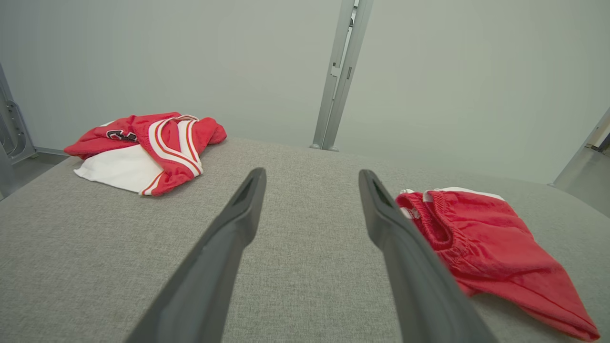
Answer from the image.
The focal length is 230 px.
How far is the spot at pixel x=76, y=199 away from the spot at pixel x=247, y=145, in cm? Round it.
About 25 cm
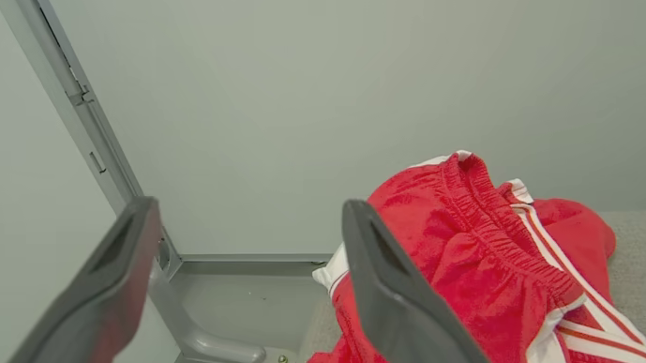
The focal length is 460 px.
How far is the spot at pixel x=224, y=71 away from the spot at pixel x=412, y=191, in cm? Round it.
About 47 cm
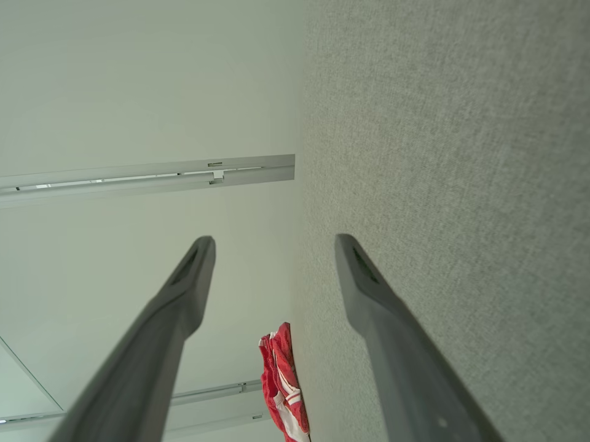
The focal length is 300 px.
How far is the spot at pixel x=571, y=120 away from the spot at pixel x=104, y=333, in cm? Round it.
About 122 cm
